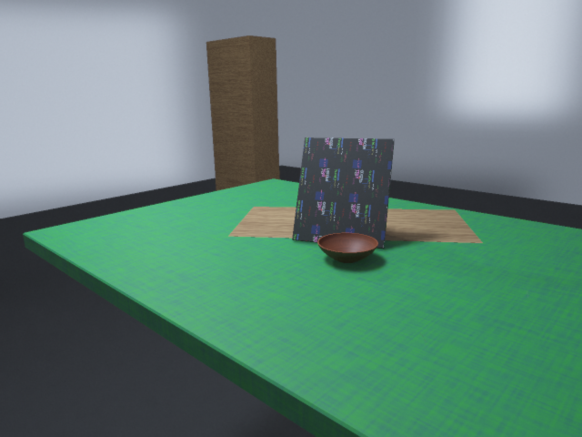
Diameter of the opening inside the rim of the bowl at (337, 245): 8.4 centimeters
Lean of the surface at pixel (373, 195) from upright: 26°
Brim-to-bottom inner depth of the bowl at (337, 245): 2.4 centimeters
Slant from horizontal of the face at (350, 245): 39°
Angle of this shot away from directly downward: 74°
